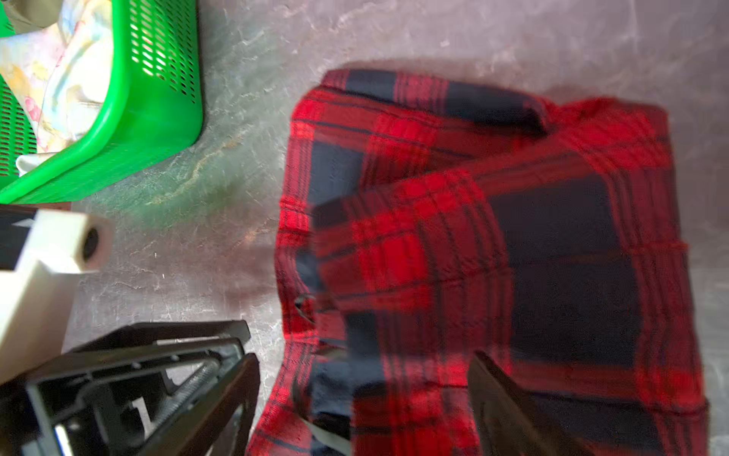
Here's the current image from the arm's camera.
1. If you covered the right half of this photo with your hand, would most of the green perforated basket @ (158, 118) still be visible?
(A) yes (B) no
A
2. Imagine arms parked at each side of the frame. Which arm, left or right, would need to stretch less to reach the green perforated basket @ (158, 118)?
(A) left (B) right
A
